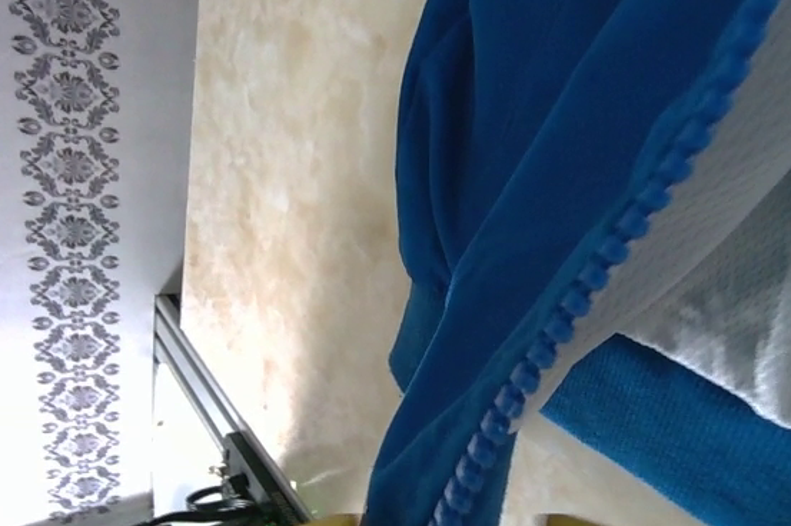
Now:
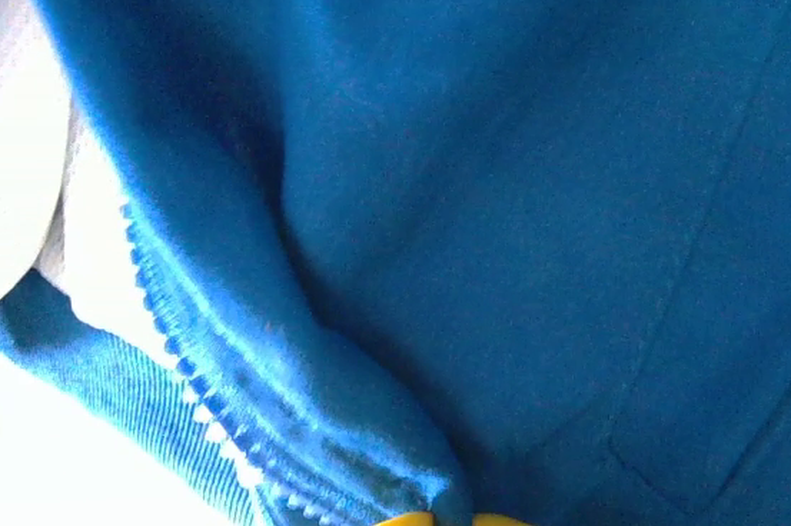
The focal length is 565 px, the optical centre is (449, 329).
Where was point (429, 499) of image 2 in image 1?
moved
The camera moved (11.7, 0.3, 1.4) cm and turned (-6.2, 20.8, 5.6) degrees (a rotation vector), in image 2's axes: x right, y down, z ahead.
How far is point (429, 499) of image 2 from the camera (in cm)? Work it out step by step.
Match in image 1: it moved, so can't triangulate
Estimated depth ≈ 9.1 cm
